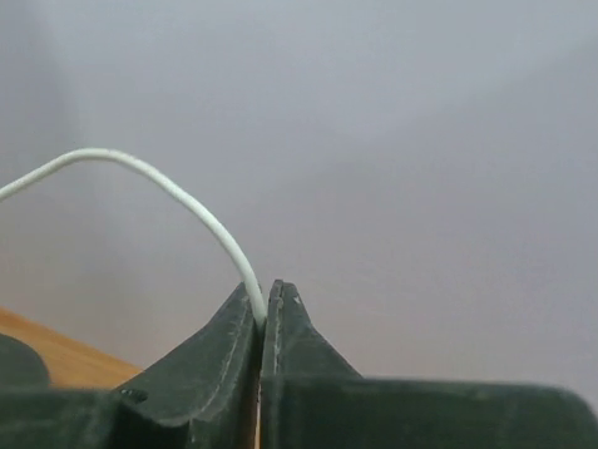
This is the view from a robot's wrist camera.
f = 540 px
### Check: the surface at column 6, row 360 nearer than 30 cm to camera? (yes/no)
no

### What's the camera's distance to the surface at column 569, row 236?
about 61.1 cm

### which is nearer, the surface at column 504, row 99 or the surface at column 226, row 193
the surface at column 504, row 99

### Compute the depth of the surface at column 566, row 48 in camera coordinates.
about 55.2 cm

